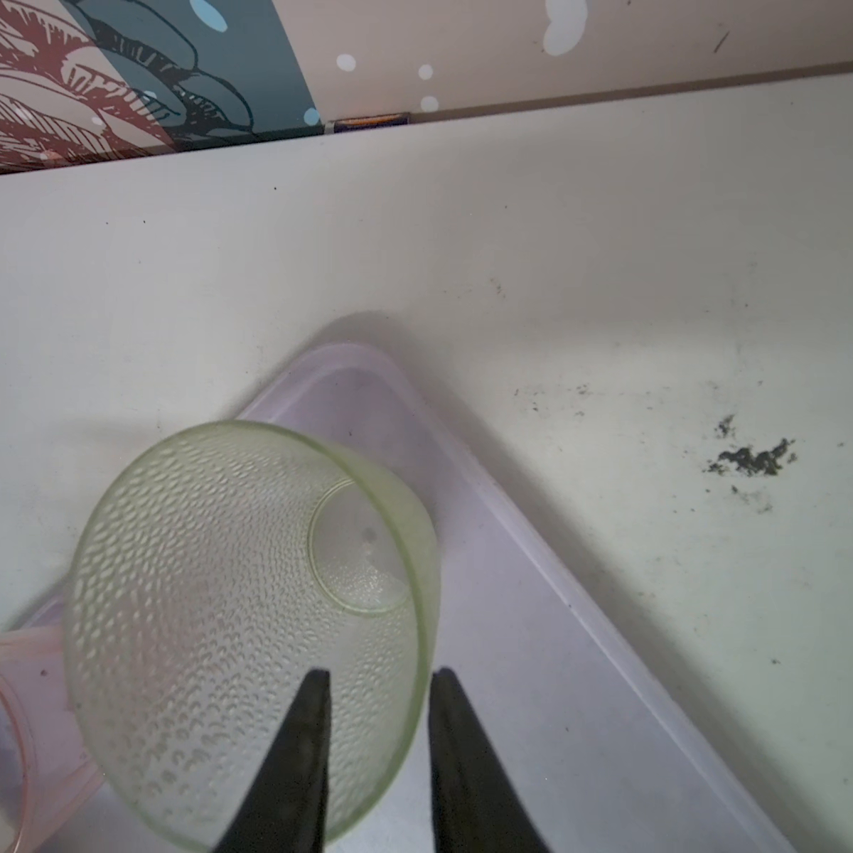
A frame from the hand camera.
Query: For the gripper to line itself up with the tray at pixel column 620, row 780, does it need to move left or right?
1: left
2: right
Result: 2
Query: Is the gripper's fingertip position short of the tray at pixel column 620, row 780 after moving 6 centimetres forward?
1: Yes
2: No
Result: 2
